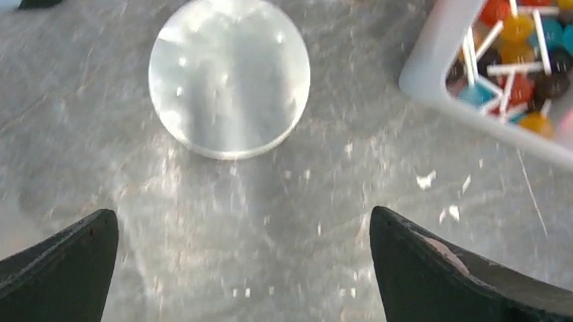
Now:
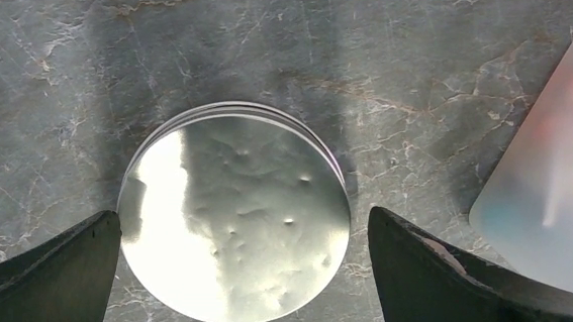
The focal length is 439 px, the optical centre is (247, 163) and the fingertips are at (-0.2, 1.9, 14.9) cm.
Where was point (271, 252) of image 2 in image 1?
[254, 96]
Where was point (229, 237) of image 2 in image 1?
[225, 82]
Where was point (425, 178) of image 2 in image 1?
[366, 52]
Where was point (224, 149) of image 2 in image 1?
[224, 18]
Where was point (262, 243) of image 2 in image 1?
[248, 88]
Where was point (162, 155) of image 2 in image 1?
[181, 21]
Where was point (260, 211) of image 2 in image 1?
[247, 63]
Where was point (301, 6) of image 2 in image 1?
out of view
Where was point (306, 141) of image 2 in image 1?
[281, 16]
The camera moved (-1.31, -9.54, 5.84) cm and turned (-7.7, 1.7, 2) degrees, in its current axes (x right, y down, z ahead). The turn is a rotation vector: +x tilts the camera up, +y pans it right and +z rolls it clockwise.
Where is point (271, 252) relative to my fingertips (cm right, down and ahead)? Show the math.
In image 1: (254, 96)
Lens distortion: small
Without the rotation = (254, 96) rotated by (7.7, -1.7, -2) degrees = (238, 34)
Shift in y = 34 - 252 = -218 px
Pixels from centre = 34 - 163 = -129 px
Depth = (focal length * move down - pixels from centre * move ahead) / shift = (439 * (-9.54) - (-129) * 5.84) / (-218) = (-4188.06 - (-753.36)) / (-218) = -3434.7 / (-218) = 15.8 cm
Right of the camera = (x - centre x) * depth / focal length = (271 - 247) * 15.8 / 439 = 0.9 cm
Down from the camera = (y - centre y) * depth / focal length = (252 - 163) * 15.8 / 439 = 3.2 cm
From the fingertips = (right, down, depth) - fingertips = (0.9, 3.2, 15.8) - (-0.2, 1.9, 14.9) = (1.1, 1.3, 0.9) cm
Between the fingers? maybe
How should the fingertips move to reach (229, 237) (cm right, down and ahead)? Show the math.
In image 1: (225, 82)
Lens distortion: small
Without the rotation = (225, 82) rotated by (7.7, -1.7, -2) degrees = (207, 20)
Shift in y = 20 - 237 = -217 px
Pixels from centre = 20 - 163 = -143 px
Depth = (focal length * move down - pixels from centre * move ahead) / shift = (439 * (-9.54) - (-143) * 5.84) / (-217) = (-4188.06 - (-835.12)) / (-217) = -3352.94 / (-217) = 15.5 cm
Right of the camera = (x - centre x) * depth / focal length = (229 - 247) * 15.5 / 439 = -0.6 cm
Down from the camera = (y - centre y) * depth / focal length = (237 - 163) * 15.5 / 439 = 2.6 cm
From the fingertips = (right, down, depth) - fingertips = (-0.6, 2.6, 15.5) - (-0.2, 1.9, 14.9) = (-0.4, 0.7, 0.6) cm
Between the fingers? yes
